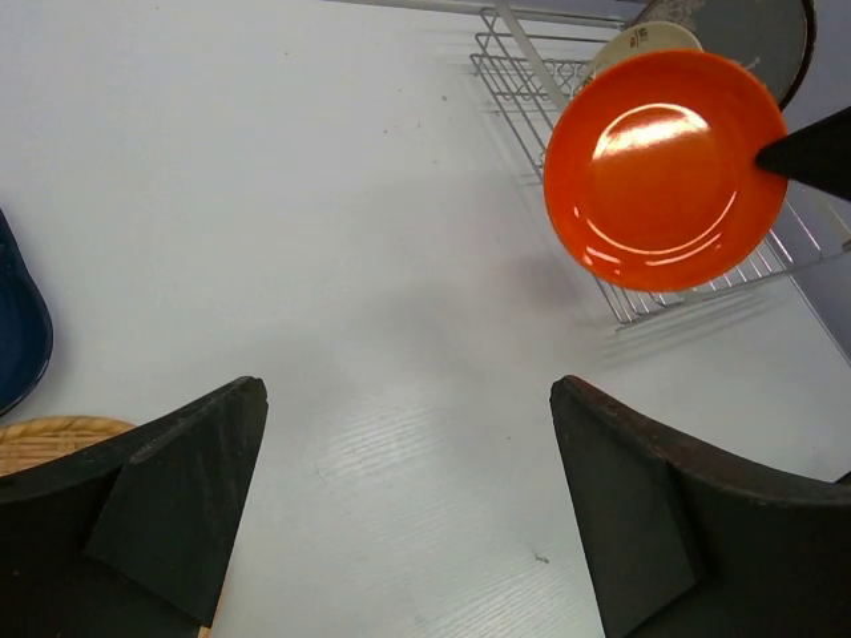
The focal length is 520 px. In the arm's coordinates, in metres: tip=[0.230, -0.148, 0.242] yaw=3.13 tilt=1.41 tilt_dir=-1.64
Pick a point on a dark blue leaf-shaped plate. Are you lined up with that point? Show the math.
Dark blue leaf-shaped plate: pixel (24, 319)
Where the gripper would land if lowered vertically: (299, 514)
Offset right in the picture ≈ -0.183 m
Offset up in the picture ≈ 0.100 m
Picture right, in the arm's axes = (cos(yaw), sin(yaw)) = (cos(3.13), sin(3.13)) = (-1.000, 0.012)
Picture up, in the arm's axes = (-sin(yaw), cos(yaw)) = (-0.012, -1.000)
Move = offset right × picture right + offset up × picture up = -0.183 × (-1.000, 0.012) + 0.100 × (-0.012, -1.000) = (0.182, -0.102) m
Target = tip + move = (0.230, -0.148) + (0.182, -0.102) = (0.412, -0.250) m
Length of the move = √(0.182² + (-0.102)²) = 0.209 m
Lined up (within 0.02 m)? 0.209 ≥ 0.02, so no
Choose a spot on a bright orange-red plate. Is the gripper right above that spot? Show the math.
Bright orange-red plate: pixel (660, 200)
Where the gripper would land if lowered vertically: (299, 514)
Offset right in the picture ≈ 0.188 m
Offset up in the picture ≈ 0.178 m
Picture right, in the arm's axes = (cos(yaw), sin(yaw)) = (cos(3.13), sin(3.13)) = (-1.000, 0.012)
Picture up, in the arm's axes = (-sin(yaw), cos(yaw)) = (-0.012, -1.000)
Move = offset right × picture right + offset up × picture up = 0.188 × (-1.000, 0.012) + 0.178 × (-0.012, -1.000) = (-0.190, -0.176) m
Target = tip + move = (0.230, -0.148) + (-0.190, -0.176) = (0.040, -0.324) m
Length of the move = √((-0.190)² + (-0.176)²) = 0.259 m
Lined up (within 0.02 m)? 0.259 ≥ 0.02, so no
